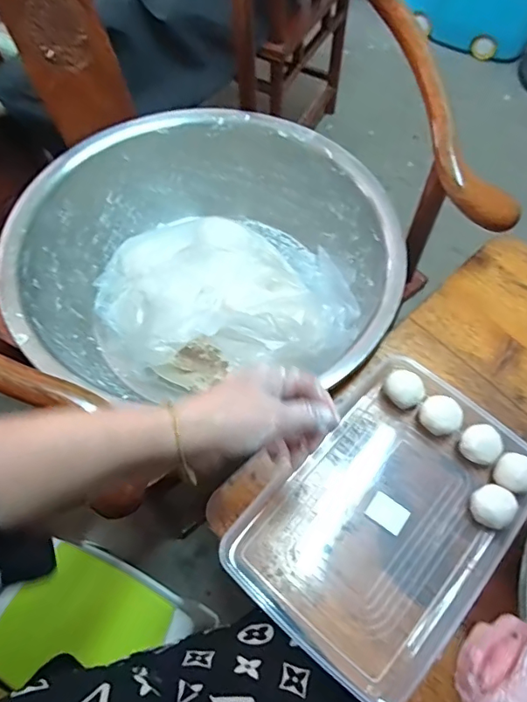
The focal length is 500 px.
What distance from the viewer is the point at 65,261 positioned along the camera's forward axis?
2.403 ft

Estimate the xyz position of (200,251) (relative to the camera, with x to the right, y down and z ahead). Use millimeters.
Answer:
(-84, -133, 684)

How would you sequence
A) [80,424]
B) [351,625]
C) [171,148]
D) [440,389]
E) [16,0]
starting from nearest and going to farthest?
[80,424], [351,625], [440,389], [16,0], [171,148]

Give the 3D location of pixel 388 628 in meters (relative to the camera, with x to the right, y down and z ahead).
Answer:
(0.121, 0.268, 0.455)

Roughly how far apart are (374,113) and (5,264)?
4.684 feet

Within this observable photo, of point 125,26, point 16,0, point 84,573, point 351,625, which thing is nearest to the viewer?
point 351,625

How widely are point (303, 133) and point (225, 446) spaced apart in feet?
1.863

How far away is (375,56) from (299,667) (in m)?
1.936

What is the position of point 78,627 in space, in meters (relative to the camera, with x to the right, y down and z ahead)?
(-0.260, 0.389, 0.679)

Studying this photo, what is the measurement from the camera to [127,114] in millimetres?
766

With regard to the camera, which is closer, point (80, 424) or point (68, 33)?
point (80, 424)

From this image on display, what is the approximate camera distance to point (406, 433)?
555 millimetres

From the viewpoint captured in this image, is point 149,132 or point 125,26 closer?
point 149,132

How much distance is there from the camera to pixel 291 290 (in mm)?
638

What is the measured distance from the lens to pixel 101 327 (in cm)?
75.3

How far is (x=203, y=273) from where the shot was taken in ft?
2.130

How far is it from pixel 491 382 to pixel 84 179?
614mm

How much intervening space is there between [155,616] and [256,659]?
0.299 metres

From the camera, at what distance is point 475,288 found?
643 millimetres

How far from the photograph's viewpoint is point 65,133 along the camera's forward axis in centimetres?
73.7

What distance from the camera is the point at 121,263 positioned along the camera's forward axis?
72.4cm

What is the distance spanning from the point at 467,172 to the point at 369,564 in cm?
47.1

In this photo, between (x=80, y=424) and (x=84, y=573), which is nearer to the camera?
(x=80, y=424)
